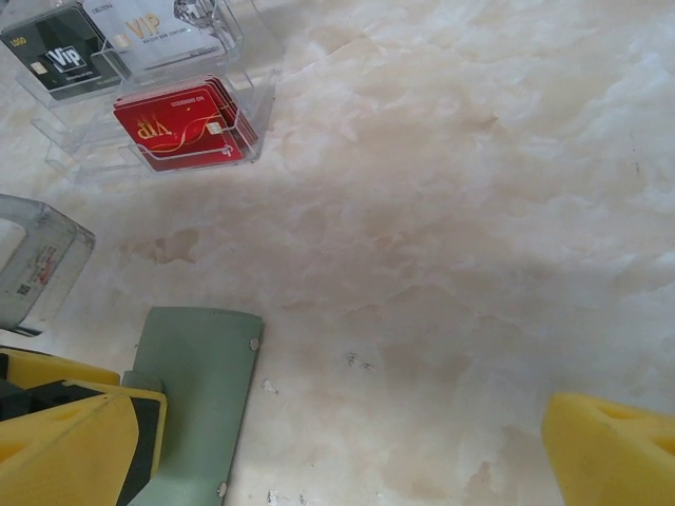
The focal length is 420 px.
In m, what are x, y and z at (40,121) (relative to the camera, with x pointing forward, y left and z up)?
(0.444, 0.322, 0.147)

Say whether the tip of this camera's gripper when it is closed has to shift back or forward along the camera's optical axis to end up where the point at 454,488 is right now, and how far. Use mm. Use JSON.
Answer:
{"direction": "forward", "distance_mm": 82}

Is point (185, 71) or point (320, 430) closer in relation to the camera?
point (320, 430)

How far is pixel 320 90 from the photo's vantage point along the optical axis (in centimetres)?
30.1

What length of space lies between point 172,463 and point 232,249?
0.128 meters

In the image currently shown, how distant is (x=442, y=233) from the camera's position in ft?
0.730

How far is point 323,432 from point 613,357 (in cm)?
13.4

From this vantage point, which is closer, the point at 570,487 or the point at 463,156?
the point at 570,487

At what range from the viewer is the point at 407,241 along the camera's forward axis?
0.228 meters

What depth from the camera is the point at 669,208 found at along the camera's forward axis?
186 millimetres

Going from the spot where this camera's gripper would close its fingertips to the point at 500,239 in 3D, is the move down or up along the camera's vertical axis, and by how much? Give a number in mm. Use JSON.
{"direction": "up", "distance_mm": 44}

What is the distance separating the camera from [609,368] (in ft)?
0.561

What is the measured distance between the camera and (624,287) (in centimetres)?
18.0

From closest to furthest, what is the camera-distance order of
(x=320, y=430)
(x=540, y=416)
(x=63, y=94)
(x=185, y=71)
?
1. (x=540, y=416)
2. (x=320, y=430)
3. (x=185, y=71)
4. (x=63, y=94)

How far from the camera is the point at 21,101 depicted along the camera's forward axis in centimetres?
48.3

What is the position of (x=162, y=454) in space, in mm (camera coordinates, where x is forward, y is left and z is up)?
(214, 91, -103)

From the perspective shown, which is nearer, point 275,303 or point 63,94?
point 275,303

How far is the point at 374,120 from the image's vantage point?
0.888 feet

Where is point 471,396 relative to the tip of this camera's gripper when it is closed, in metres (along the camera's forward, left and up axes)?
(0.093, -0.060, -0.028)

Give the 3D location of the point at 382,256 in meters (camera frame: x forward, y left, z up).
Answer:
(0.230, -0.025, 0.000)

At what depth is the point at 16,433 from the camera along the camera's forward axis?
0.235ft

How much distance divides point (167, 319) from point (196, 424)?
0.063 m

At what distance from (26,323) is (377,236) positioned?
0.165 meters

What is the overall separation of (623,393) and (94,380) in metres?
0.244

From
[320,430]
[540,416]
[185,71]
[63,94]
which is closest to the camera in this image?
[540,416]

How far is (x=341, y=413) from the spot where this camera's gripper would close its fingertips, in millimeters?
120

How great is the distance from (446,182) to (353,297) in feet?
0.272
